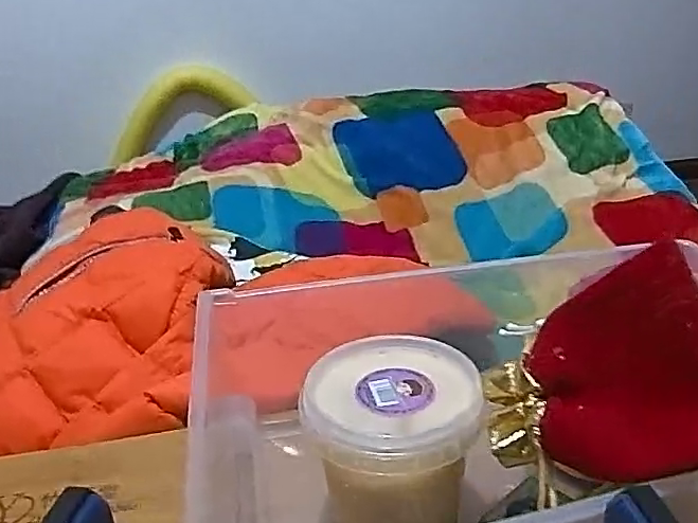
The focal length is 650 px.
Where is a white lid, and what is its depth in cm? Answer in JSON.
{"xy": [392, 393], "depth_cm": 23.5}
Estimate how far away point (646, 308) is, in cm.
19.3
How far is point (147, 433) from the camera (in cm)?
33.8
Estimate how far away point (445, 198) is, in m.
0.804
